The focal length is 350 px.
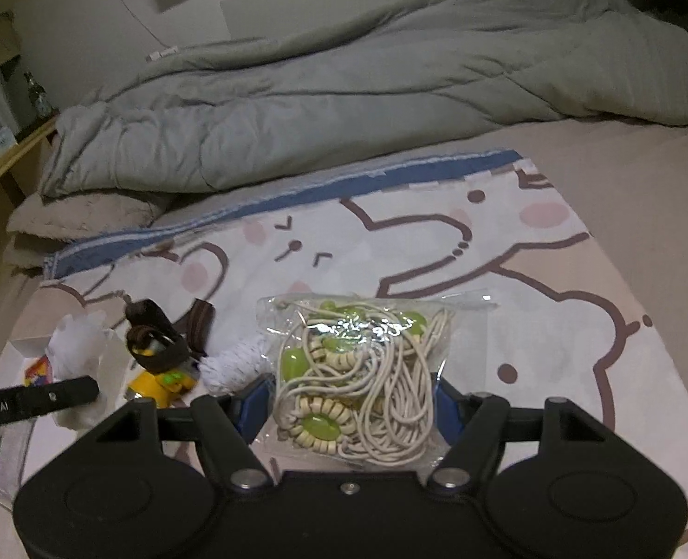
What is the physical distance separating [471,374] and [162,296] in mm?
403

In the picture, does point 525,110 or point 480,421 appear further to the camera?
point 525,110

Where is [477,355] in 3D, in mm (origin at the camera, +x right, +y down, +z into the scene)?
(116, 65, 279)

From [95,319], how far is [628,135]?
3.415ft

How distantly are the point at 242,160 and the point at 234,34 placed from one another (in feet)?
2.05

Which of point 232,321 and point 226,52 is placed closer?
point 232,321

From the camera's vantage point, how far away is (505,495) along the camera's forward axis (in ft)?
0.15

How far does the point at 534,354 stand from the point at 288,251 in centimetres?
29.7

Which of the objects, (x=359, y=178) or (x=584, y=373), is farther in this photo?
(x=359, y=178)

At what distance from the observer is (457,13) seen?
0.65 meters

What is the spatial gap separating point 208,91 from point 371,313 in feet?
2.43

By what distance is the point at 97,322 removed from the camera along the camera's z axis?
0.44 m

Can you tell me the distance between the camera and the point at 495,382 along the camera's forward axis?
258mm

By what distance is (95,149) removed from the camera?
0.54 metres

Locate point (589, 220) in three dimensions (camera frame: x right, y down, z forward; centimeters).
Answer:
(31.4, -8.0, 36.0)

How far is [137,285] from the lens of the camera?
1.541 ft

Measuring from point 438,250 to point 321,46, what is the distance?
67.4cm

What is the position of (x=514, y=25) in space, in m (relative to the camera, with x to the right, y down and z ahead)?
(0.405, -0.625, 0.598)

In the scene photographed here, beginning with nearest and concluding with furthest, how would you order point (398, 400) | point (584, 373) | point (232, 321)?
1. point (398, 400)
2. point (584, 373)
3. point (232, 321)

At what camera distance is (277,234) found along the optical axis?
1.444 ft

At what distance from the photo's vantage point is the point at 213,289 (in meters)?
0.41

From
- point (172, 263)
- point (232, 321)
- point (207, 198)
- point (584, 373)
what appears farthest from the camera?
point (207, 198)

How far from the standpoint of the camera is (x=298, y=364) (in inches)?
5.15
